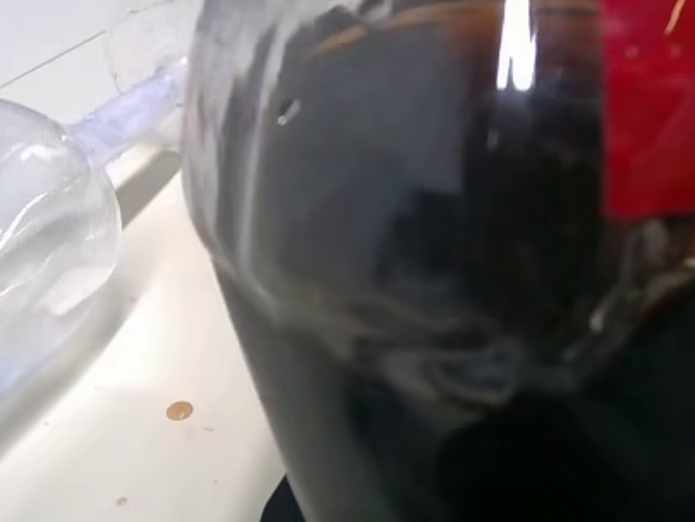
(1) Find out if the point at [150, 476] is farther than 30 cm from the camera
Reply YES or NO.
Solution: NO
(2) What distance is the point at [145, 486] from the camera at? (Unit: cm)
Solution: 15.6 cm
(3) How far does the point at [95, 497] lie from the point of view of this shot? (Unit: cm)
Solution: 15.5 cm
(4) From the camera, how far is the point at [162, 435]? (Unit: cm)
Solution: 16.9 cm
(5) Using depth, how far is the point at [95, 497] from the point at [2, 242]? (Unit: cm)
Solution: 6.8 cm
